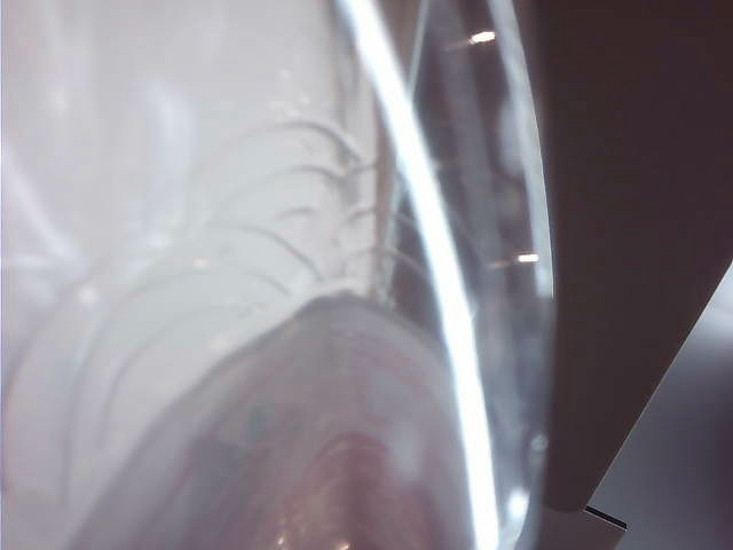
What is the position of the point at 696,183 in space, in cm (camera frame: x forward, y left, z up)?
(45.9, -28.4, 7.8)

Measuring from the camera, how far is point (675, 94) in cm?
43.7

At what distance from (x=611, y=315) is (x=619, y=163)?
16.3cm

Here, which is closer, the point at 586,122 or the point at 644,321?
the point at 586,122

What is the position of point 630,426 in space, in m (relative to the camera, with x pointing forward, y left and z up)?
(0.604, -0.297, -0.177)

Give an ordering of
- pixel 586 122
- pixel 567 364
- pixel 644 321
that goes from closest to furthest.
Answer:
pixel 586 122 → pixel 644 321 → pixel 567 364

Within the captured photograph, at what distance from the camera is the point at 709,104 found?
1.409 feet

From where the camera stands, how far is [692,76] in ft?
1.397

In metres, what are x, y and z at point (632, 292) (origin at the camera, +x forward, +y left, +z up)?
(0.529, -0.263, -0.020)

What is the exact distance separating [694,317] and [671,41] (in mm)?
258

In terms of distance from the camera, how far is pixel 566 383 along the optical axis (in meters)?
0.615

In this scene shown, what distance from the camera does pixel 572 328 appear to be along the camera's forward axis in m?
0.579

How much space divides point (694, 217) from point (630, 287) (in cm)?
9.0

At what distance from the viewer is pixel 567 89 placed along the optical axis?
1.558ft

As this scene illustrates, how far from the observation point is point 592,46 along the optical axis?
451mm

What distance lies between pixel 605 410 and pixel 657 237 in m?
0.224

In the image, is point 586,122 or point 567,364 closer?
point 586,122

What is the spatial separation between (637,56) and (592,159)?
9.3 cm

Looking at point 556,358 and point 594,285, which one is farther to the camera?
point 556,358

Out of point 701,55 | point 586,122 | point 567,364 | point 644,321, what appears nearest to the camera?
point 701,55

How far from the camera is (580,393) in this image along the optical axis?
2.010 ft

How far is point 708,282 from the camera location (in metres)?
0.492

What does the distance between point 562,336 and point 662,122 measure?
247mm
